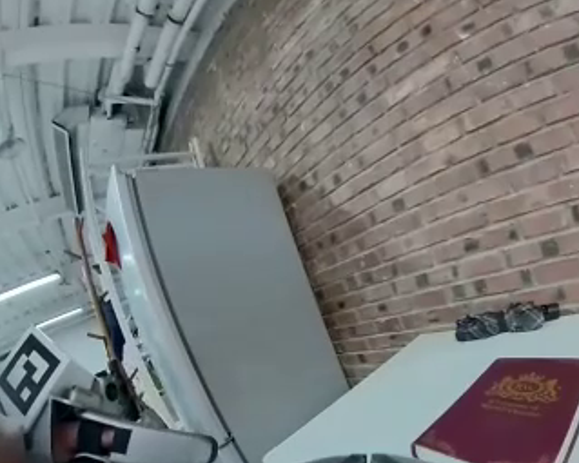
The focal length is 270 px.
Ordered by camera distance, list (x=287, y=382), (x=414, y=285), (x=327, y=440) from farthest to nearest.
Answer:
(x=287, y=382), (x=414, y=285), (x=327, y=440)

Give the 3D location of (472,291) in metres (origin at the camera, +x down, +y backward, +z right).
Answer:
(0.137, -0.610, 0.482)

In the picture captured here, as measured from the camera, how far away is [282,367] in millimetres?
836

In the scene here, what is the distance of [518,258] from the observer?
516mm

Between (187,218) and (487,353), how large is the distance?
2.930 ft

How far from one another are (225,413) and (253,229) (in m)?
0.599

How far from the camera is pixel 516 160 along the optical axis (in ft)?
1.702

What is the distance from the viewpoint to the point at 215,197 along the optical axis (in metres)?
0.971

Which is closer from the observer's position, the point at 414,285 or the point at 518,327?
the point at 518,327

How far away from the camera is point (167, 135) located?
2.305 m

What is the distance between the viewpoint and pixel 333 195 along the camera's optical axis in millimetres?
989

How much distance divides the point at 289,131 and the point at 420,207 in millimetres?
633

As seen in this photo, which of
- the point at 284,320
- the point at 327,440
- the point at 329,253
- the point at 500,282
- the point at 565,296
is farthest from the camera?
the point at 329,253

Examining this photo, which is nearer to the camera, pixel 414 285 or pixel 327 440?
pixel 327 440

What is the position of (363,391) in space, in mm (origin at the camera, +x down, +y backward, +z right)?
(342, -509, 151)

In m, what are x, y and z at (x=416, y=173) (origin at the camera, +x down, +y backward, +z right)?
(-0.177, -0.731, 0.340)

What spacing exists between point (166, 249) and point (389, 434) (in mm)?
745

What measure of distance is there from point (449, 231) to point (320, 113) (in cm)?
61.6

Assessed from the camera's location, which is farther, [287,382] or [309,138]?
[309,138]

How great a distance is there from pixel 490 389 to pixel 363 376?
0.807m

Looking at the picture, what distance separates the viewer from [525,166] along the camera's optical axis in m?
0.502

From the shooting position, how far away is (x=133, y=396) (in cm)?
106.8

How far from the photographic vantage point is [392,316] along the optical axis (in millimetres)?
826
